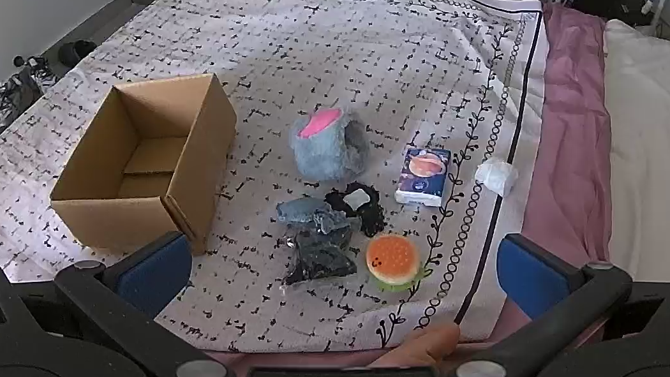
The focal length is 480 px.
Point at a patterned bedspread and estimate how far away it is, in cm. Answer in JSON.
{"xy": [432, 67], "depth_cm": 69.4}
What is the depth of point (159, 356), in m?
0.058
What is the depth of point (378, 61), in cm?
70.8
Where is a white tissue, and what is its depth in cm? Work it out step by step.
Position in the image: (493, 173)
Opposite edges: (479, 165), (514, 185)
Apparent size = √((514 − 479)² + (185 − 165)²) = 40 px
True size ≈ 4.5 cm
Distance = focal length × true size / apparent size = 480 × 4.5 / 40 = 54.0 cm
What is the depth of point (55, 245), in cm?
48.8
